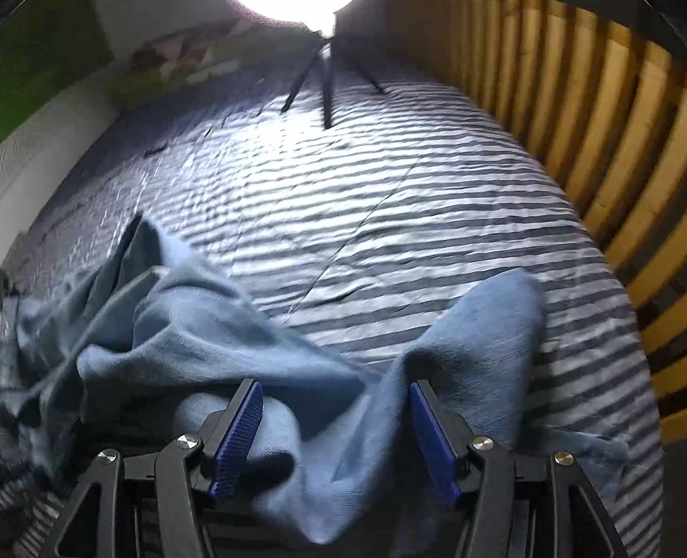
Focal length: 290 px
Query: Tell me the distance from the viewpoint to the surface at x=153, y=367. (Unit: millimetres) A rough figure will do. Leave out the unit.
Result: 140
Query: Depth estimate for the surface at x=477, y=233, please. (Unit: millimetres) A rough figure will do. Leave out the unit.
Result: 289
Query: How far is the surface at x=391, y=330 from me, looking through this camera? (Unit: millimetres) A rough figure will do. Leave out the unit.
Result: 237
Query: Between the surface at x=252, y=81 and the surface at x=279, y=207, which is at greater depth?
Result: surface at x=252, y=81
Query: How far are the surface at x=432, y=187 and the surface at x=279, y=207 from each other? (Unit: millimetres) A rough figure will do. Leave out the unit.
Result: 189
